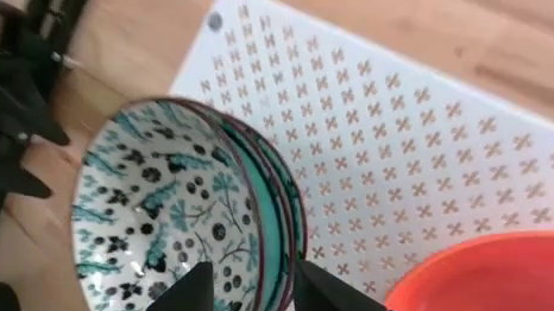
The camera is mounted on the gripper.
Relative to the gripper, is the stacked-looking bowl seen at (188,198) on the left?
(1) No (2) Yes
(2)
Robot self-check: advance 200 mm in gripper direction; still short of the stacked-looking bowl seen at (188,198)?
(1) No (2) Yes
(1)
